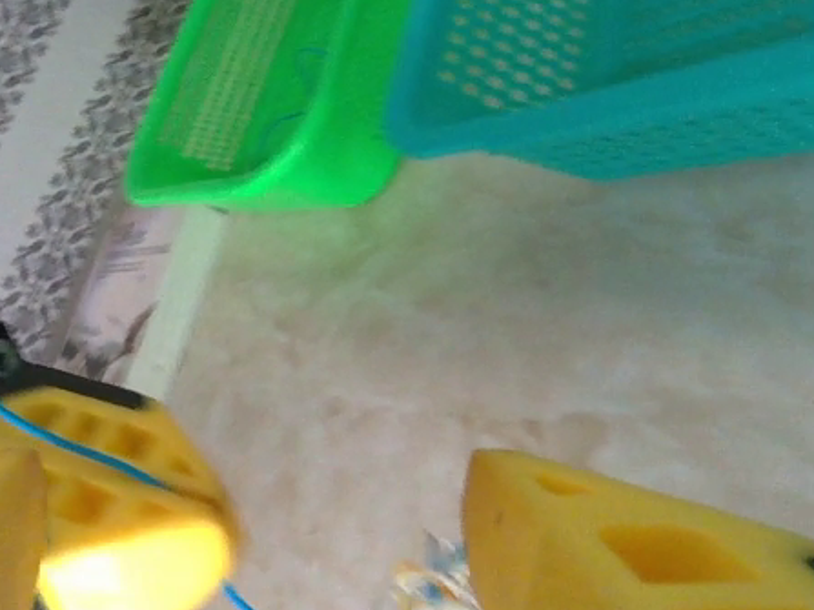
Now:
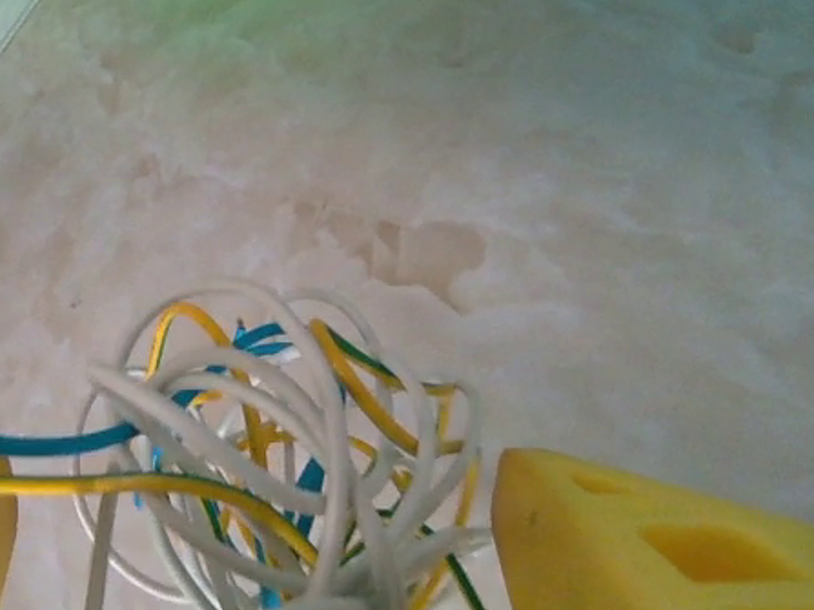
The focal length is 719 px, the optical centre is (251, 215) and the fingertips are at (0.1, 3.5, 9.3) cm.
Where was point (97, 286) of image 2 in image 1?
[326, 513]
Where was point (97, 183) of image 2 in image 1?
[301, 427]
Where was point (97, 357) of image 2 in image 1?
[344, 573]
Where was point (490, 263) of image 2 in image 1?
[614, 439]
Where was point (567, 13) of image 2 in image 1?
[610, 231]
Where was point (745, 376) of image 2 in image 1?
out of view
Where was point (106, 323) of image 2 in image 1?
[343, 542]
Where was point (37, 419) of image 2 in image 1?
out of view
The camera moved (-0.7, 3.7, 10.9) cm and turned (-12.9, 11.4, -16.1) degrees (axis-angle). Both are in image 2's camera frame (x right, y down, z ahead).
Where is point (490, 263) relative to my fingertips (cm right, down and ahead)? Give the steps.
Same point in image 1: (614, 439)
Lens distortion: small
Corrected for the turn = (614, 439) rotated by (12.9, -11.4, 16.1) degrees = (392, 325)
Disparity in x = 392 − 490 = -98 px
Pixels from centre = 392 − 251 = 141 px
Depth = (focal length × move right − pixels from centre × move ahead) ÷ disparity = (719 × (-0.7) − 141 × 10.9) ÷ (-98) = (-503.3 − 1536.9) ÷ (-98) = -2040.2 ÷ (-98) = 20.8 cm
Right of the camera = (x − centre x) × depth ÷ focal length = (490 − 251) × 20.8 ÷ 719 = 6.9 cm
Down from the camera = (y − centre y) × depth ÷ focal length = (263 − 215) × 20.8 ÷ 719 = 1.4 cm
Offset = (right, down, depth) − fingertips = (6.9, 1.4, 20.8) − (0.1, 3.5, 9.3) = (6.8, -2.1, 11.5) cm
Would the fingertips close on that exact spot? no
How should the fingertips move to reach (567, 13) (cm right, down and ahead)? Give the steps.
Same point in image 1: (610, 231)
Lens distortion: small
Corrected for the turn = (610, 231) rotated by (12.9, -11.4, 16.1) degrees = (453, 148)
Disparity in y = 148 − 13 = 135 px
Pixels from centre = 148 − 215 = -67 px
Depth = (focal length × move down − pixels from centre × move ahead) ÷ disparity = (719 × 3.7 − (-67) × 10.9) ÷ 135 = (2660.3 − (-730.3)) ÷ 135 = 3390.6 ÷ 135 = 25.1 cm
Right of the camera = (x − centre x) × depth ÷ focal length = (567 − 251) × 25.1 ÷ 719 = 11.0 cm
Down from the camera = (y − centre y) × depth ÷ focal length = (13 − 215) × 25.1 ÷ 719 = -7.1 cm
Offset = (right, down, depth) − fingertips = (11.0, -7.1, 25.1) − (0.1, 3.5, 9.3) = (10.9, -10.6, 15.8) cm
Would the fingertips close on that exact spot? no
